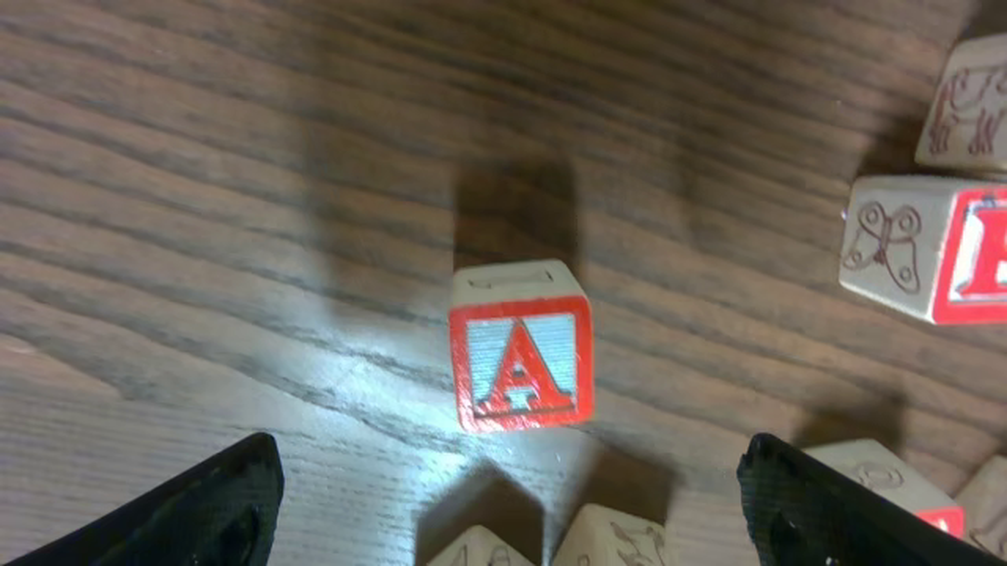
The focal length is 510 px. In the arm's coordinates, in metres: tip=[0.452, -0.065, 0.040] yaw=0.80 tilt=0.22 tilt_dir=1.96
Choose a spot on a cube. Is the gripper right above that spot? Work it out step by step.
Cube: pixel (520, 319)
Spot straight below the gripper: (496, 419)
Gap right in the image ~ 0.005 m
Gap up in the image ~ 0.023 m
Image right, in the arm's axes = (cos(yaw), sin(yaw)) = (cos(0.80), sin(0.80)) = (0.697, 0.717)
Image up, in the arm's axes = (-sin(yaw), cos(yaw)) = (-0.717, 0.697)
Move = gap right * image right + gap up * image up = 0.005 * (0.697, 0.717) + 0.023 * (-0.717, 0.697) = (-0.013, 0.020) m
New position = tip + move = (0.452, -0.065) + (-0.013, 0.020) = (0.439, -0.045) m
Length of the move = sqrt((-0.013)**2 + 0.020**2) = 0.024 m
Lined up (within 0.02 m)? 0.024 >= 0.02, so no
